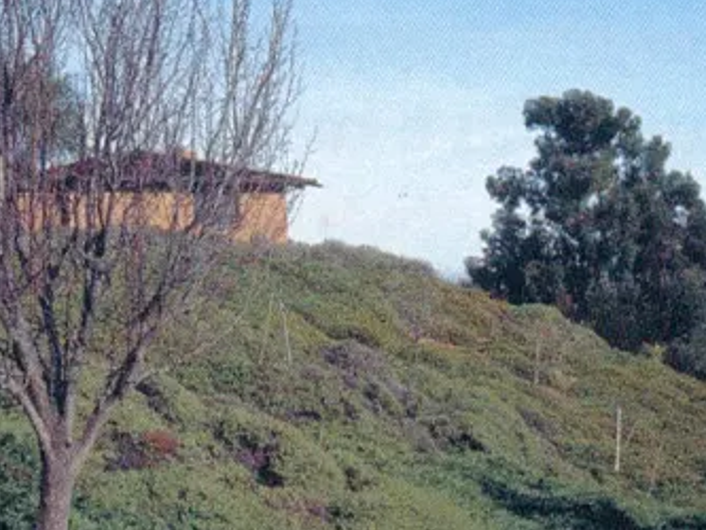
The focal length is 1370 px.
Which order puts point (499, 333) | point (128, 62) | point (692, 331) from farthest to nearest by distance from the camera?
point (692, 331) > point (499, 333) > point (128, 62)

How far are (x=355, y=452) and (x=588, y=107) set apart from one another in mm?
30884

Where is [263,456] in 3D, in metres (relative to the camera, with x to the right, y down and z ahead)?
(-0.96, 2.07, 14.83)

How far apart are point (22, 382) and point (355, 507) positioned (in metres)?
5.63

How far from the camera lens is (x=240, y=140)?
8798mm

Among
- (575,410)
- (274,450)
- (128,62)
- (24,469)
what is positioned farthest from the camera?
(575,410)

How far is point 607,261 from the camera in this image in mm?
45034

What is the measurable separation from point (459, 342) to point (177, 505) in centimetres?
1802

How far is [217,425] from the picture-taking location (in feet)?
50.4

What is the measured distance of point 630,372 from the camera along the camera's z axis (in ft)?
107

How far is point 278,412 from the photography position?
701 inches

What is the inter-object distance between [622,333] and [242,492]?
3082 centimetres

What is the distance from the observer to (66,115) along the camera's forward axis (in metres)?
8.28

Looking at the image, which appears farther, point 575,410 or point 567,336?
point 567,336

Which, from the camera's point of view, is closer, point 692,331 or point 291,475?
point 291,475

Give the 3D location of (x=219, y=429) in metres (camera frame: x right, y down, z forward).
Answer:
(-1.49, 1.83, 15.26)

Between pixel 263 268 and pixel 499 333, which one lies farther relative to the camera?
pixel 499 333

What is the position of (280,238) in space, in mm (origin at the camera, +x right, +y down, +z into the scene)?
(-530, -194, 10088)

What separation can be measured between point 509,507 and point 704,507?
5.40m

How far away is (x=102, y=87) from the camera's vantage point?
8256 mm

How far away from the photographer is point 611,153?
46363mm

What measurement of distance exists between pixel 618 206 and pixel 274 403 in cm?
2887

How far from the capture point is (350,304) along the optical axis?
89.3ft
